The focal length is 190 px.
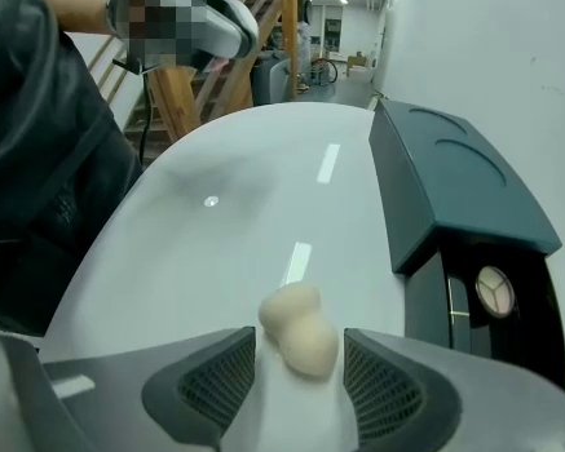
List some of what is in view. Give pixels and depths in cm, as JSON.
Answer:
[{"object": "box", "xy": [459, 185], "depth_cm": 11.6}, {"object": "white tabletop", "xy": [239, 218], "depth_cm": 20.1}, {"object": "beige makeup sponge", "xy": [299, 328], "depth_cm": 10.6}]

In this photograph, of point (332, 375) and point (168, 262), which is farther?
point (168, 262)

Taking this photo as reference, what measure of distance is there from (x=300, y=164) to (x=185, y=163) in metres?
0.176

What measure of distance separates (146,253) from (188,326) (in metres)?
0.096

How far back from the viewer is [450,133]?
6.79 inches

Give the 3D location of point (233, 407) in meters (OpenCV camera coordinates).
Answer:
(-0.029, 0.097, 0.080)

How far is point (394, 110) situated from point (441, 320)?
0.811ft

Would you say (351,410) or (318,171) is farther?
(318,171)

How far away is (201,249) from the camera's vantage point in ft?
0.593

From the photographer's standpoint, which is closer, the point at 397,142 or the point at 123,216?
the point at 397,142

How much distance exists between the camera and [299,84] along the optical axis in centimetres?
266.5

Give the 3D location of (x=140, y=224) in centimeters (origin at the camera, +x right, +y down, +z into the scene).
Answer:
(-17.2, -0.4, 21.0)

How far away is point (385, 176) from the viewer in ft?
0.644

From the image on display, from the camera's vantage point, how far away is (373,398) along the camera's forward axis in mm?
67

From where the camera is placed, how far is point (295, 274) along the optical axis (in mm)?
158

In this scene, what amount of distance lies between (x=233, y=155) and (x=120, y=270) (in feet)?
0.686

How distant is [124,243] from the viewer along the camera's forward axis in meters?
0.194

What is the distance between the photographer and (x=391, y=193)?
17.6 cm
